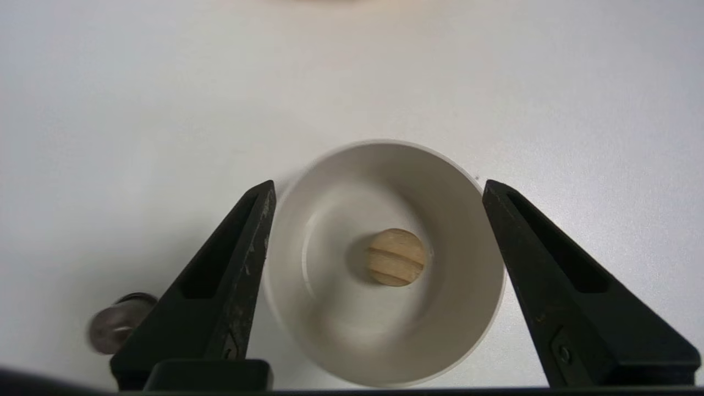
> Depth reading at pixel column 523, row 143? Give it in millimetres. Roughly is fine. Use a full sentence.
Pixel column 523, row 143 appears at a camera distance of 248 mm.
> Depth reading at pixel column 599, row 210? Give it in millimetres. Roughly is fine. Use a full sentence.
Pixel column 599, row 210 appears at a camera distance of 241 mm.
> Depth reading at pixel column 372, row 124? Give it in millimetres. Roughly is fine. Use a full sentence.
Pixel column 372, row 124 appears at a camera distance of 248 mm.
> Depth reading at pixel column 573, row 67? Give it in millimetres. Roughly is fine. Use a full sentence.
Pixel column 573, row 67 appears at a camera distance of 261 mm.
> Depth reading at pixel column 395, row 208? Give it in millimetres. Roughly is fine. Use a full sentence.
Pixel column 395, row 208 appears at a camera distance of 231 mm.
